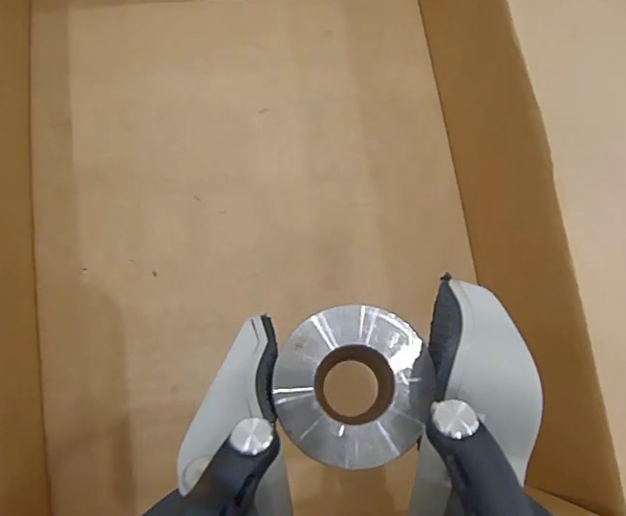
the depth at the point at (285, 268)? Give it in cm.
22

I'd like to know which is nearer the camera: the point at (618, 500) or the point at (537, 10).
point at (618, 500)

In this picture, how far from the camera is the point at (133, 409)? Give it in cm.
20

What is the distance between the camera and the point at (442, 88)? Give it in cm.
25

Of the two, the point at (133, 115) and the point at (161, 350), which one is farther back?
point at (133, 115)

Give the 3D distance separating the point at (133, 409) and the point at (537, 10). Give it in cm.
24

